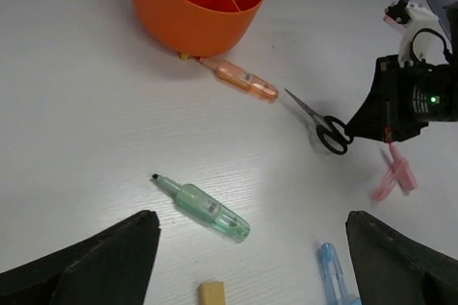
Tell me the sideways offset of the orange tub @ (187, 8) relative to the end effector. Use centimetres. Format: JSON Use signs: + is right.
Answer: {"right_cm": -7.5}
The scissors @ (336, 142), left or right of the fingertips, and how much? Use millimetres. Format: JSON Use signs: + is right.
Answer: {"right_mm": 105}
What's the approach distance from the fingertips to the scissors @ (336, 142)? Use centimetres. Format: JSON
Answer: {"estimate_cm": 28.5}
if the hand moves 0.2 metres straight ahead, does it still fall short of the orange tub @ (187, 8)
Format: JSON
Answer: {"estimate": true}
